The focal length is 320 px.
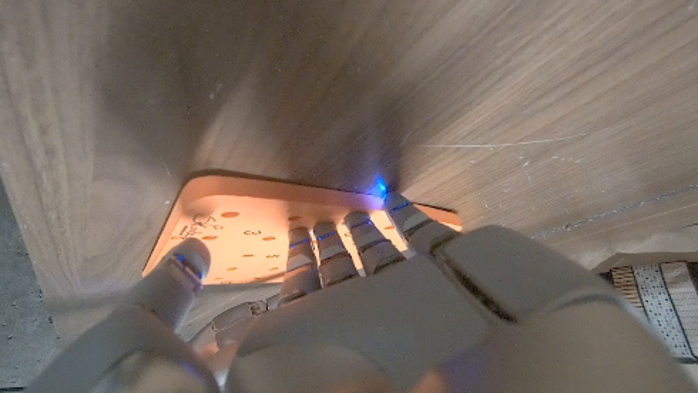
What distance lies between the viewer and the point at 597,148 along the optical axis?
0.553ft

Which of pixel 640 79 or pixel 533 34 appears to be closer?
pixel 533 34

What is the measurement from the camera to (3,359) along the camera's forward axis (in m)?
0.547

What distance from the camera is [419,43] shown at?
0.289ft

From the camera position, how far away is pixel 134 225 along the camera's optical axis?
0.160 metres

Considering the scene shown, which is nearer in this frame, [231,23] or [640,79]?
[231,23]

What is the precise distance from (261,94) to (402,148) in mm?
64

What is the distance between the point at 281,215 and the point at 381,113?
65 mm

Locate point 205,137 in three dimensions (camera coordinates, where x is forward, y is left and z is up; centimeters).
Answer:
(10.7, 4.9, 1.9)

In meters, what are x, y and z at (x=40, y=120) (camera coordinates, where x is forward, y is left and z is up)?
(0.088, 0.090, 0.020)

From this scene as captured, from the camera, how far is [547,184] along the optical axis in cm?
20.4

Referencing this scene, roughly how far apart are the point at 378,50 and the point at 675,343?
0.663m

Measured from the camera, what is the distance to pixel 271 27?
7.6 centimetres

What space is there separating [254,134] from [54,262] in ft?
0.588

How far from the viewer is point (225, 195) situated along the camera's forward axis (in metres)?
0.126

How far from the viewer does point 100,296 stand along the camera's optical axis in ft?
0.904

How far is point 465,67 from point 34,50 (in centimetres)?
11.2

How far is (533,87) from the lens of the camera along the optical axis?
0.114 meters

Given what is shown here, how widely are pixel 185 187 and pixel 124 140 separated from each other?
0.031m

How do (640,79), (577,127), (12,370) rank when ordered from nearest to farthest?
(640,79), (577,127), (12,370)

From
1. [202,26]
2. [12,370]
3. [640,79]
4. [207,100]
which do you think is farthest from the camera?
[12,370]

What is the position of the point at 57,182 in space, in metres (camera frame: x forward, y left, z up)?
(0.116, 0.112, 0.005)
